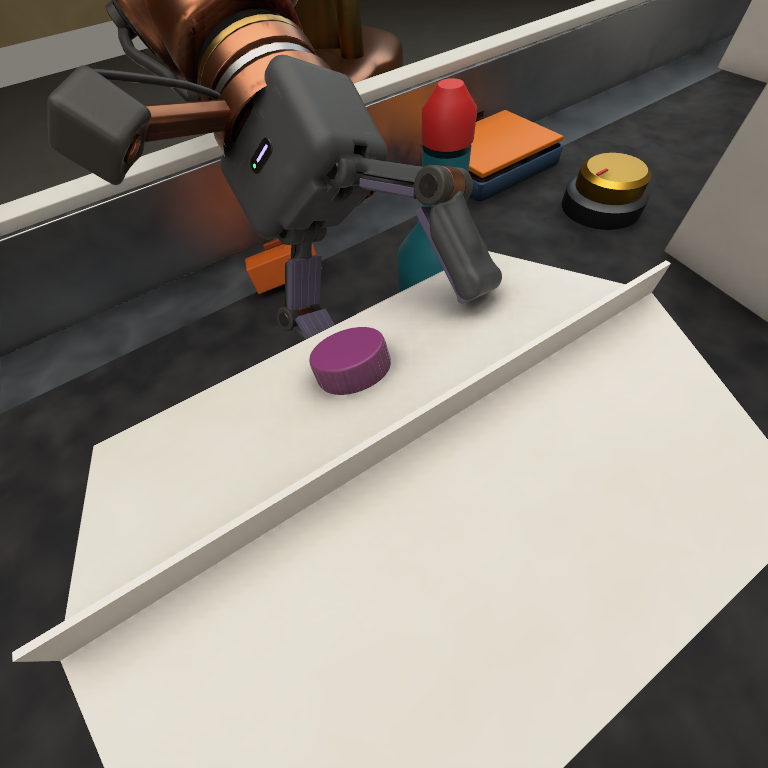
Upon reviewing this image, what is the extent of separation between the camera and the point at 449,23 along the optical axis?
3.753 metres

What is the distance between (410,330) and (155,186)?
47.6cm

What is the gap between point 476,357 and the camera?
0.489ft

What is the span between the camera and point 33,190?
2475 mm

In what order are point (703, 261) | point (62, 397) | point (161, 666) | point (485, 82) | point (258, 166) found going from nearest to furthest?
point (161, 666), point (258, 166), point (62, 397), point (703, 261), point (485, 82)

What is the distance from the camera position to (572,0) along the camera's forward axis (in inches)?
153.65

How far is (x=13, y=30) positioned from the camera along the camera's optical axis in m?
4.224

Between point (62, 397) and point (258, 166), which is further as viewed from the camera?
point (62, 397)

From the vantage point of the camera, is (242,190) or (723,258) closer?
(242,190)

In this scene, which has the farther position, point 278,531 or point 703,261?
point 703,261

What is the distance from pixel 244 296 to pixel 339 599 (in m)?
0.510

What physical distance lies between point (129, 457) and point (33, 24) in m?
6.757

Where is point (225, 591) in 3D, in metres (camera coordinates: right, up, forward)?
(-0.043, -0.056, 0.106)

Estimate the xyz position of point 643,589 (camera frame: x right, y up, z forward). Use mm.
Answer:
(80, -63, 122)

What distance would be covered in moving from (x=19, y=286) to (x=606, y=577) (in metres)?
0.640

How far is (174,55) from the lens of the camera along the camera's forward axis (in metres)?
0.187

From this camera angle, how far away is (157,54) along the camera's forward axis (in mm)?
205

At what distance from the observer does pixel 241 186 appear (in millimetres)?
206

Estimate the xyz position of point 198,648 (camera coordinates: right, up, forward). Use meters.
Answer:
(-0.048, -0.068, 0.102)

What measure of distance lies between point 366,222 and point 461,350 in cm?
53.6

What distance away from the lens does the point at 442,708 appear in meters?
0.106

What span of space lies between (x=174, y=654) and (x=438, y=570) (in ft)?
0.237

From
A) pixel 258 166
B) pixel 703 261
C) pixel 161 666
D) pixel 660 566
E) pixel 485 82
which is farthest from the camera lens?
pixel 485 82
